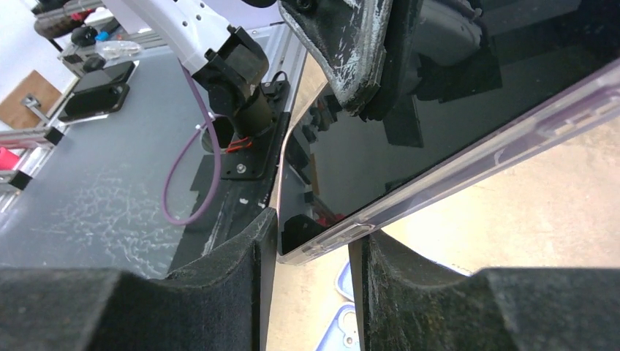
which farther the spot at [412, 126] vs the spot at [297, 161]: the spot at [297, 161]
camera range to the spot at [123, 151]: 569 mm
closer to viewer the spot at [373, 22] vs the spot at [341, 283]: the spot at [373, 22]
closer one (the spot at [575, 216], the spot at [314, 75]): the spot at [575, 216]
